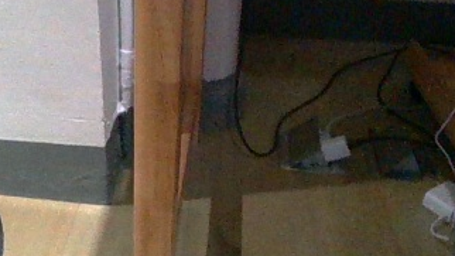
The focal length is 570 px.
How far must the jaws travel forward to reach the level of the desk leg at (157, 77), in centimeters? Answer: About 31.5cm, forward only.
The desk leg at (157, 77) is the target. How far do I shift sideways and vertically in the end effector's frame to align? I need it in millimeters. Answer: It's 21mm to the left and 124mm down.
